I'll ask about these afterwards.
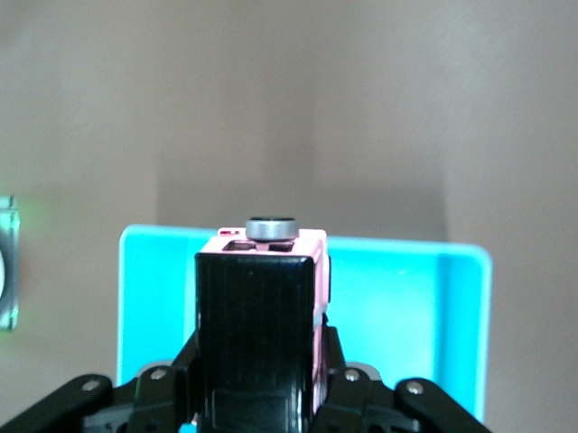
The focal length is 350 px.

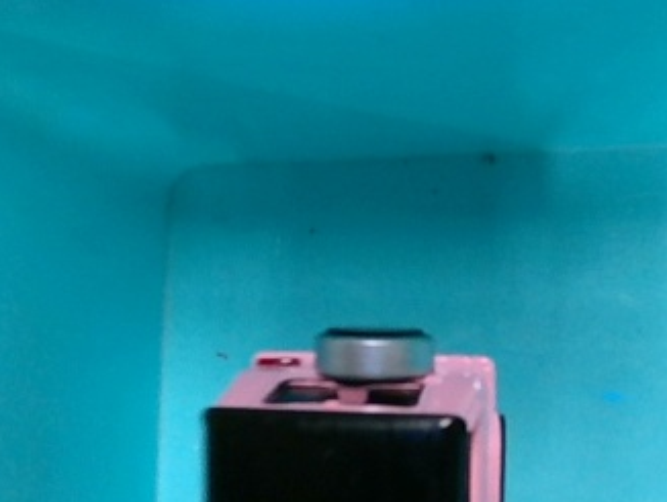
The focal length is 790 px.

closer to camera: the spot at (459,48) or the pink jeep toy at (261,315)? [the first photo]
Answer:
the pink jeep toy at (261,315)
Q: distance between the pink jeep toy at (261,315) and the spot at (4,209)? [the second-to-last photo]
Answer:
56.0 centimeters
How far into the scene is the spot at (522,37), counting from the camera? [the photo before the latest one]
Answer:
33.0 centimeters
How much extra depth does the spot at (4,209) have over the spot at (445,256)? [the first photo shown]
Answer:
16.2 centimeters
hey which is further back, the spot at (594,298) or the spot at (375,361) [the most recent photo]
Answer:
the spot at (594,298)
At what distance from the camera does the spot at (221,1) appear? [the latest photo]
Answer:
14.5 centimeters
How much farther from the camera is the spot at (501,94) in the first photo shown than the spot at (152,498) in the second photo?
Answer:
12.1 centimeters
